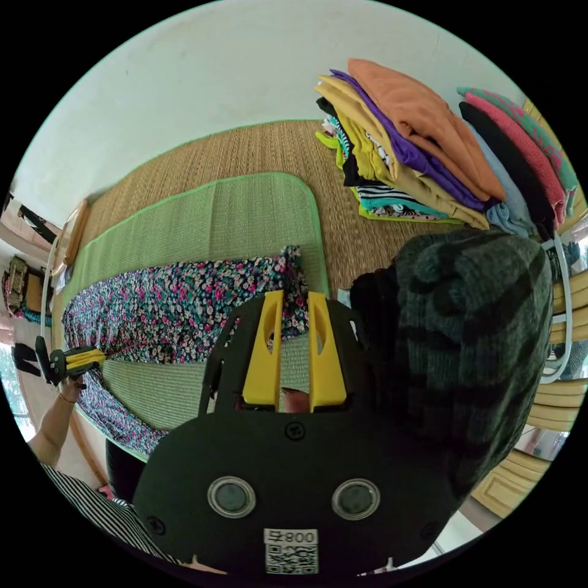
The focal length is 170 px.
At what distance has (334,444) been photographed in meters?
0.041

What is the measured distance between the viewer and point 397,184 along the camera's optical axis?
6.89 inches

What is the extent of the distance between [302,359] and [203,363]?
0.170 meters

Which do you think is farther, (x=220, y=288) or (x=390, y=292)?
(x=220, y=288)

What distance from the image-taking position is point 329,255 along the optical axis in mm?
282

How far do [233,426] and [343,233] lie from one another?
307 mm

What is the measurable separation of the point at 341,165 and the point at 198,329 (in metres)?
0.437

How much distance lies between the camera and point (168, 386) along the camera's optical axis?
25.4cm

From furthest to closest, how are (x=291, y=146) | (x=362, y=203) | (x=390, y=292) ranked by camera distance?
(x=291, y=146)
(x=362, y=203)
(x=390, y=292)

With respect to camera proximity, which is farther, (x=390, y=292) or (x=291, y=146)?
(x=291, y=146)

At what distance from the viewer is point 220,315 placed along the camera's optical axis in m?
0.264

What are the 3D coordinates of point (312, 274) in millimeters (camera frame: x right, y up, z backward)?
(27, 39, -274)

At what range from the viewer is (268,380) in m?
0.065

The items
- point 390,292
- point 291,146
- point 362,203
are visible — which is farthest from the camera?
point 291,146

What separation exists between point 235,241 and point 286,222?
0.321ft

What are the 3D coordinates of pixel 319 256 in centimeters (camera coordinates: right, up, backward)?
(3.9, 7.1, -27.8)

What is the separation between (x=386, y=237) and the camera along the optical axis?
0.924ft

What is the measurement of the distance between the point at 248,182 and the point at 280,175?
0.070m

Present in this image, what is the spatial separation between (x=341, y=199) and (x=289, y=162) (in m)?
0.160

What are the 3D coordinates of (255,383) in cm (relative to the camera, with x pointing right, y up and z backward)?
(-1.6, -3.4, -6.4)

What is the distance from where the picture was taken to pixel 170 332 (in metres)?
0.268

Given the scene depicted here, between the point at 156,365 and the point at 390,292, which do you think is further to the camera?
the point at 156,365

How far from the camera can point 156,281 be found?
11.09 inches
